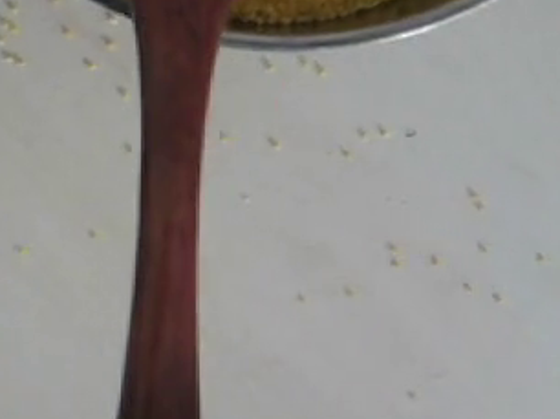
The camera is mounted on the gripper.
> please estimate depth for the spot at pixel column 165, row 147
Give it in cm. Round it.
10 cm
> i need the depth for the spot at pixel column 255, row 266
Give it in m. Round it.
0.24 m
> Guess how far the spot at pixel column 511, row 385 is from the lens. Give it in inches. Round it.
10 in
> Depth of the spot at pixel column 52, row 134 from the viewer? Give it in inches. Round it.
9 in
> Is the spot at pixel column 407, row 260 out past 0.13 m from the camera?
yes
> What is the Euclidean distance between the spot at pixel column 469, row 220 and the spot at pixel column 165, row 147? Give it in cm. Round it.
15 cm
